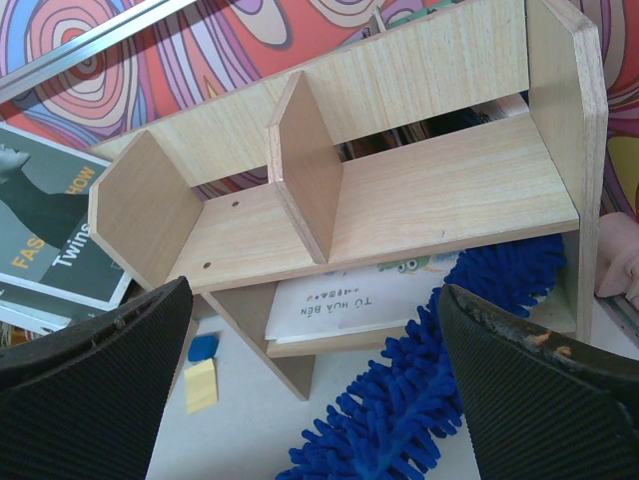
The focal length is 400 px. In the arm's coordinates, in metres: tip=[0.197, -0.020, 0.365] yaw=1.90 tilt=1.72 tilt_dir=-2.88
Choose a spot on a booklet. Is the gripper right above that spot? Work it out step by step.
Booklet: pixel (349, 300)
Where the gripper would land: (427, 471)
Error right in the picture ≈ -0.053 m
Error up in the picture ≈ 0.189 m
Picture right, in the arm's axes = (cos(yaw), sin(yaw)) = (cos(1.90), sin(1.90)) = (-0.323, 0.946)
Picture up, in the arm's axes = (-sin(yaw), cos(yaw)) = (-0.946, -0.323)
Move = error right × picture right + error up × picture up = -0.053 × (-0.323, 0.946) + 0.189 × (-0.946, -0.323) = (-0.162, -0.111) m
New position = tip + move = (0.197, -0.020) + (-0.162, -0.111) = (0.035, -0.131) m
Length of the move = √((-0.162)² + (-0.111)²) = 0.196 m
Lined up (within 0.02 m)? 0.196 ≥ 0.02, so no
